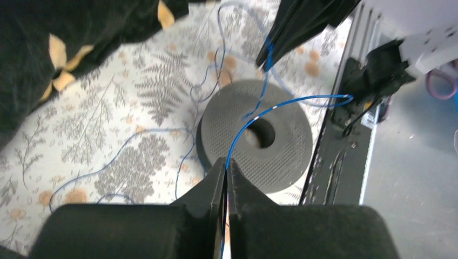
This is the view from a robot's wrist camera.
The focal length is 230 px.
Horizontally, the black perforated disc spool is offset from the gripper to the right.
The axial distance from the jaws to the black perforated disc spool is 12.7 cm.
